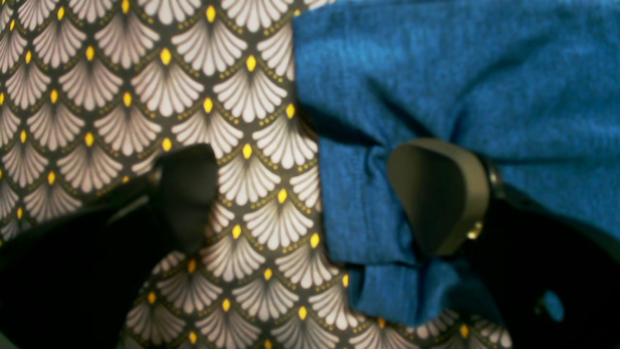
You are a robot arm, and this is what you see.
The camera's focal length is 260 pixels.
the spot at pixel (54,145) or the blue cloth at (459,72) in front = the blue cloth at (459,72)
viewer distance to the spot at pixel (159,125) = 12.4 centimeters
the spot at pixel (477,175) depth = 6.5 centimeters
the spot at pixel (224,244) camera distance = 12.9 centimeters
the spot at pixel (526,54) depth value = 10.1 centimeters
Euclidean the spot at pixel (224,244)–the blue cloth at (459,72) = 12.7 centimeters
